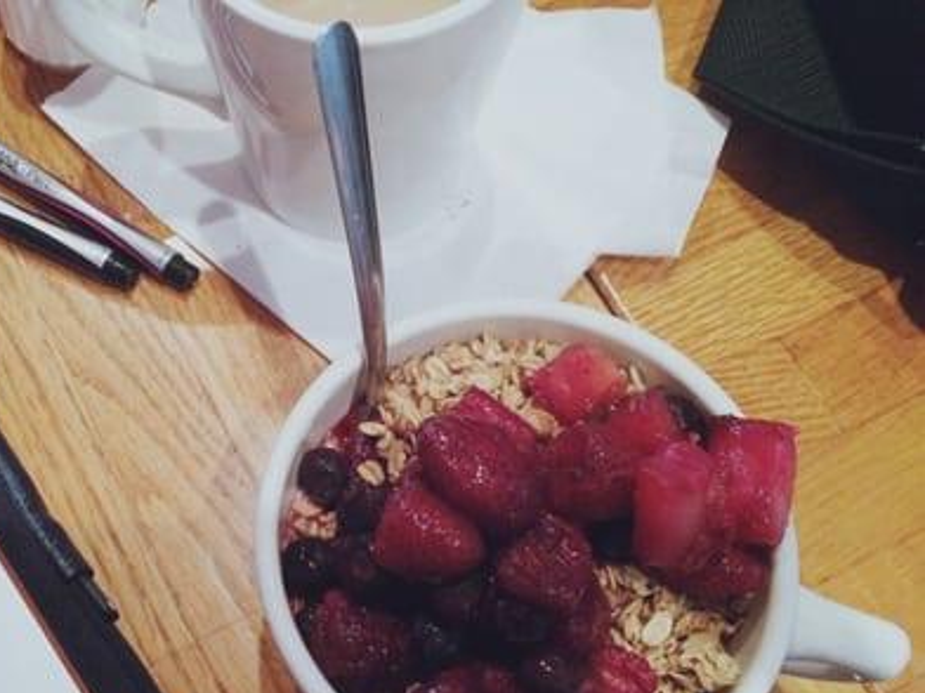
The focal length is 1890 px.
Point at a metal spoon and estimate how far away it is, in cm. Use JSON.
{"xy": [352, 194], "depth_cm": 46.7}
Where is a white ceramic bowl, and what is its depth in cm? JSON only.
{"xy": [751, 647], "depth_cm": 45.8}
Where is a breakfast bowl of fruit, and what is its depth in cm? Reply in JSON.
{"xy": [543, 562], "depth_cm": 44.5}
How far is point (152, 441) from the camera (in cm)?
54.4
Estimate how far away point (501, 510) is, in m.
0.452
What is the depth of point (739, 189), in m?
0.565
